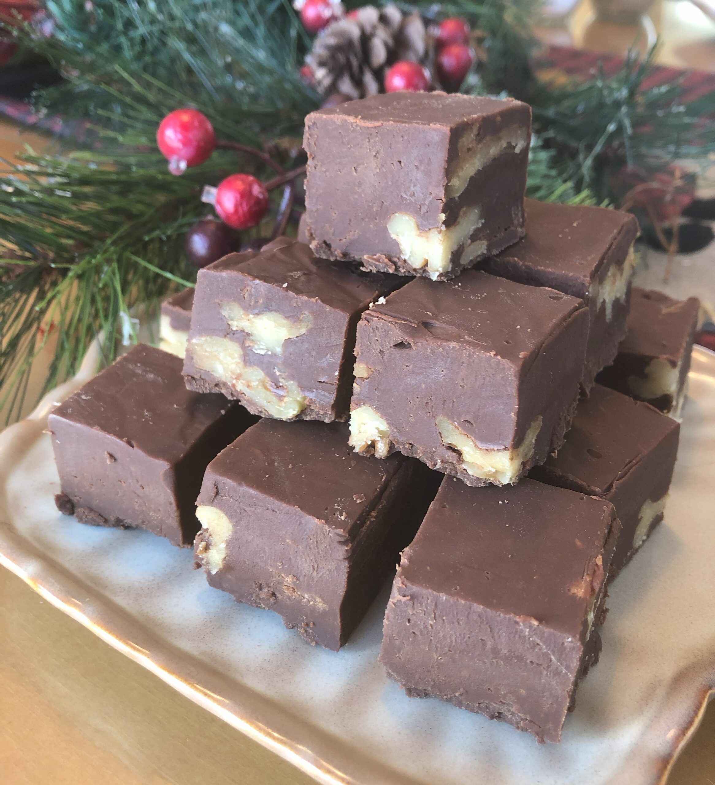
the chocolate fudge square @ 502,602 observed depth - 18 centimeters
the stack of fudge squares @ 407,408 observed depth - 20 centimeters
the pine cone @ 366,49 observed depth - 29 centimeters
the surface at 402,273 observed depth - 21 centimeters
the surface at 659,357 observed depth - 23 centimeters
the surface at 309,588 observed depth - 20 centimeters
